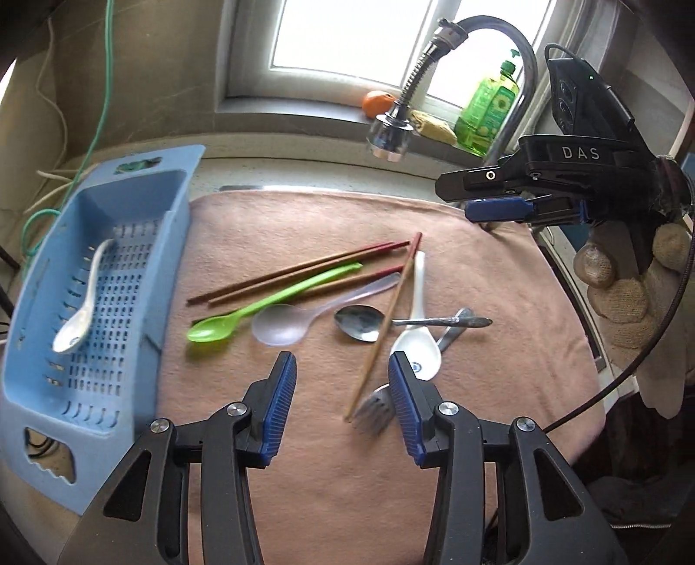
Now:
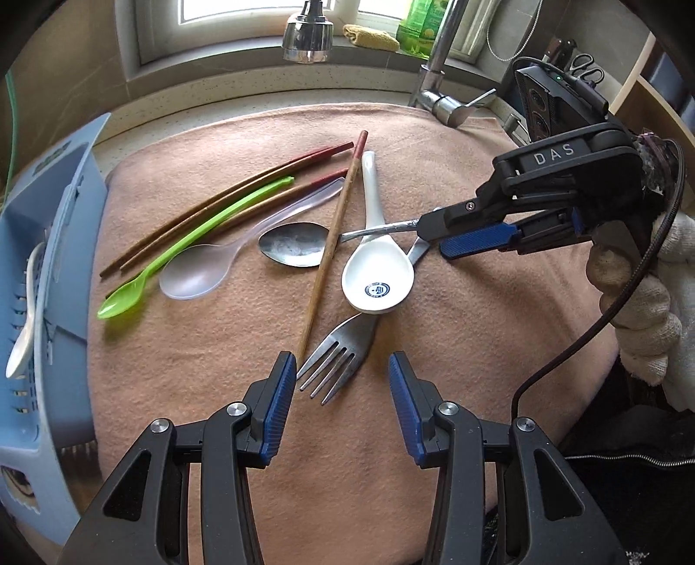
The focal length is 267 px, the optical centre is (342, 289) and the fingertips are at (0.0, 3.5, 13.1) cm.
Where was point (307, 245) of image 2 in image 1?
[367, 324]
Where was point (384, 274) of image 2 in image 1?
[418, 356]
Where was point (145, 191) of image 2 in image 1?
[234, 239]
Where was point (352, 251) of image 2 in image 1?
[399, 334]
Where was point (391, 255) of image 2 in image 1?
[426, 343]
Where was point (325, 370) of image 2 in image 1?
[368, 417]
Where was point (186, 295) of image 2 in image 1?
[271, 342]
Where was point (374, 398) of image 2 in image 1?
[397, 441]
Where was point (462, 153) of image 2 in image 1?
[492, 258]
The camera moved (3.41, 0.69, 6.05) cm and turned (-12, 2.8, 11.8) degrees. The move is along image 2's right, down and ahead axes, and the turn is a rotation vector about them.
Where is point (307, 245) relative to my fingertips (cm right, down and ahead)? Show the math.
Same point in image 1: (367, 324)
Lens distortion: small
Corrected for the turn = (367, 324) rotated by (12, -2.8, -11.8) degrees = (355, 264)
Parallax in x = 355 - 307 = 48 px
Pixels from centre = 355 - 342 = 13 px
Depth = (focal length * move right - pixels from centre * move ahead) / parallax = (267 * 3.41 - 13 * 6.05) / 48 = (910.47 - 78.65) / 48 = 831.82 / 48 = 17.3 cm
Right of the camera = (x - centre x) * depth / focal length = (307 - 342) * 17.3 / 267 = -2.3 cm
Down from the camera = (y - centre y) * depth / focal length = (245 - 289) * 17.3 / 267 = -2.9 cm
From the fingertips = (right, down, depth) - fingertips = (-2.3, -2.9, 17.3) - (0.0, 3.5, 13.1) = (-2.3, -6.4, 4.2) cm
Between the fingers? no
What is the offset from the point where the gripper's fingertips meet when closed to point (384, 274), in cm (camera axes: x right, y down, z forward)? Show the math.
Same point in image 1: (418, 356)
Lens distortion: too large to triangulate
Depth ~ 15.8 cm
Right of the camera = (x - centre x) * depth / focal length = (384 - 342) * 15.8 / 267 = 2.5 cm
Down from the camera = (y - centre y) * depth / focal length = (274 - 289) * 15.8 / 267 = -0.9 cm
From the fingertips = (right, down, depth) - fingertips = (2.5, -0.9, 15.8) - (0.0, 3.5, 13.1) = (2.5, -4.4, 2.7) cm
Between the fingers? no
